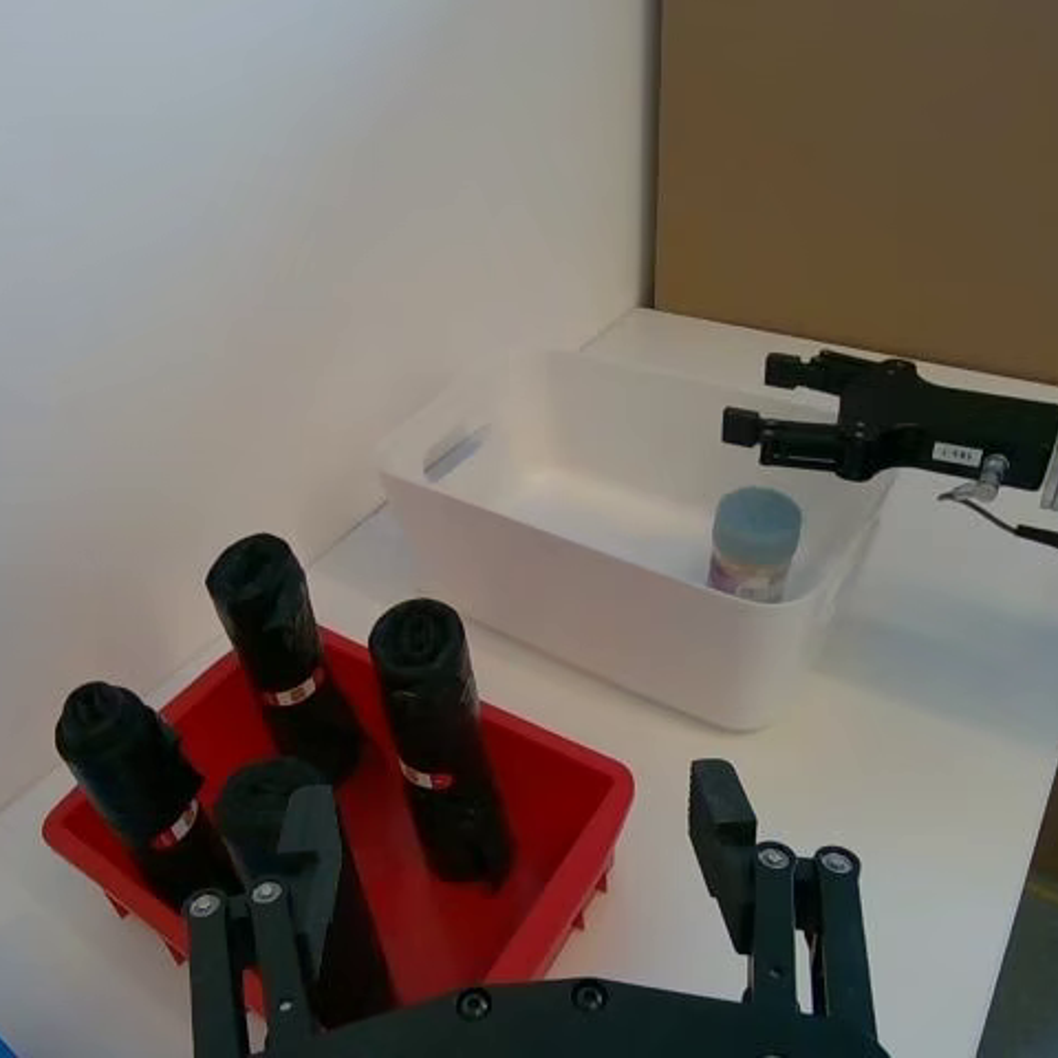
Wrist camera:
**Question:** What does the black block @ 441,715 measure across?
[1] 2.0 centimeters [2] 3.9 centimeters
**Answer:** 2

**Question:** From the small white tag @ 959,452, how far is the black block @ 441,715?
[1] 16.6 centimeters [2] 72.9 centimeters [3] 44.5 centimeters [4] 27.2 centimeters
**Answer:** 4

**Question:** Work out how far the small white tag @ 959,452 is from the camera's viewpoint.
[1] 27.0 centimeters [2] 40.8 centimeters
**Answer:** 2

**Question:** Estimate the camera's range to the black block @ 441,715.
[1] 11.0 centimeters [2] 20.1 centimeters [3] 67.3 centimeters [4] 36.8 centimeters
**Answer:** 4

